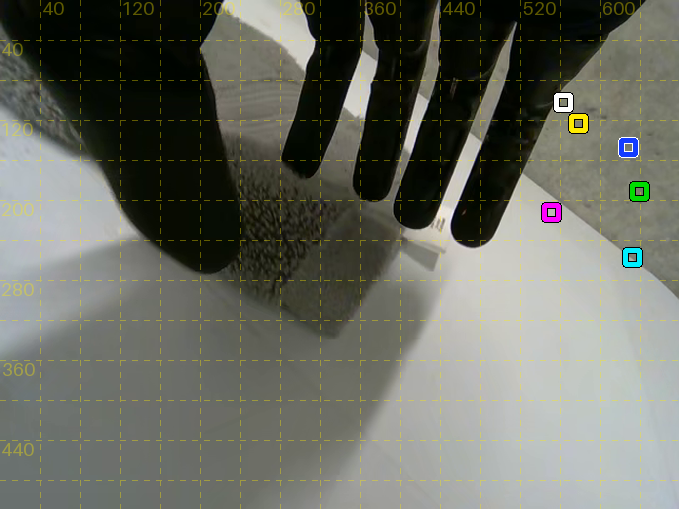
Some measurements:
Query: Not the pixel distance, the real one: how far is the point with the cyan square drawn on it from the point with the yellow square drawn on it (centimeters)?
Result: 19.2 cm
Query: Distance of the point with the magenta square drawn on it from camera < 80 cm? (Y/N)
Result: Y
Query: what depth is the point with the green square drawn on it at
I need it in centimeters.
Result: 52.3 cm
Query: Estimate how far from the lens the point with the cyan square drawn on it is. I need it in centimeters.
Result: 55.0 cm
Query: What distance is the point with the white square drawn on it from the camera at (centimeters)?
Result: 52.7 cm
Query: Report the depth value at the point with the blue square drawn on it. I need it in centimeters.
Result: 51.2 cm
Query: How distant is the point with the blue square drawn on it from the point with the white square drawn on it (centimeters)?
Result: 9.6 cm
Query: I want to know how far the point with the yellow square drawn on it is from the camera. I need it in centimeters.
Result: 52.8 cm
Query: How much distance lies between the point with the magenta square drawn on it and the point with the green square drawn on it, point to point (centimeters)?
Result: 12.4 cm
